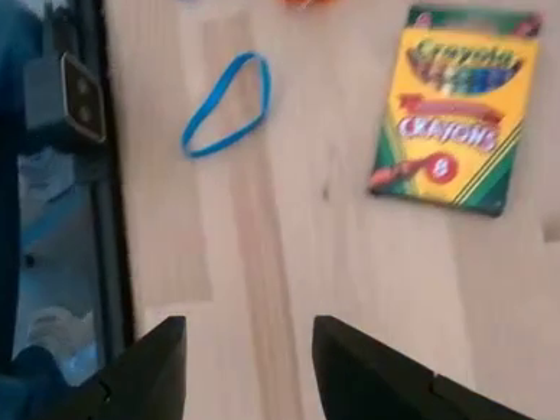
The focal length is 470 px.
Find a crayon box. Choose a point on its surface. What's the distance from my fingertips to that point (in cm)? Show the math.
Where the fingertips would meet: at (257, 337), depth ≈ 10.9 cm
Crayon box: at (468, 48), depth ≈ 26.1 cm
Ahead = object depth − fingertip depth = 26.1 − 10.9 = 15.2 cm
Right of the fingertips ≈ 13.3 cm
Down from the fingertips ≈ -13.5 cm
Total distance = √(ahead² + right² + down²) = √(15.2² + 13.3² + (-13.5)²) = 24.3 cm
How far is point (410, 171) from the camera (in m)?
0.260
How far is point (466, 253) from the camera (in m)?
0.261
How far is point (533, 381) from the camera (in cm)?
24.8
